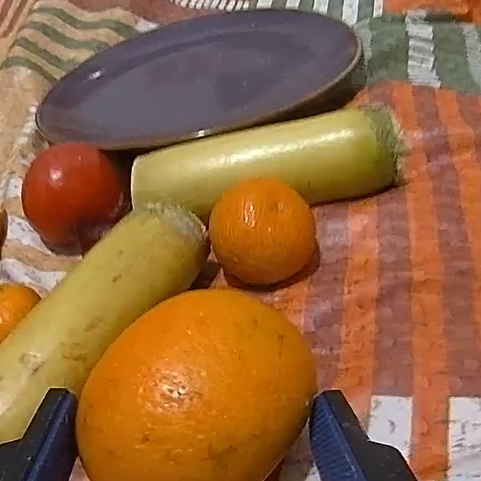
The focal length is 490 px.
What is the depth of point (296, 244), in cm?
15.9
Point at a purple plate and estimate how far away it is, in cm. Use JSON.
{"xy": [241, 69], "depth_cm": 27.3}
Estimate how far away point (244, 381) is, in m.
0.098
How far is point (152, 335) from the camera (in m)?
0.107
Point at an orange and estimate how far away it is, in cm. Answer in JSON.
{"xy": [193, 406], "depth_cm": 9.5}
